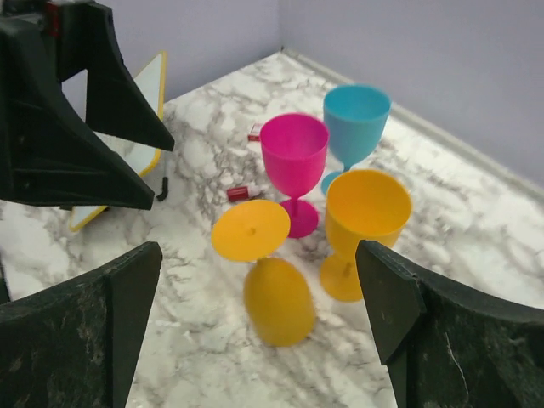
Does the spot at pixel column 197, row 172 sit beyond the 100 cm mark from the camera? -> No.
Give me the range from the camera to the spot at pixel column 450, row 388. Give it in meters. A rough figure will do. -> 0.08 m.
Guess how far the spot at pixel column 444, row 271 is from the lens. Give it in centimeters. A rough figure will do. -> 45 cm.
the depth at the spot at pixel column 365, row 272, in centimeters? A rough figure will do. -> 14 cm.
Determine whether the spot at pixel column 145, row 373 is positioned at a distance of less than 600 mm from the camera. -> Yes.
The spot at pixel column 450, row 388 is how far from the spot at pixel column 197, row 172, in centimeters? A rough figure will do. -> 56 cm.
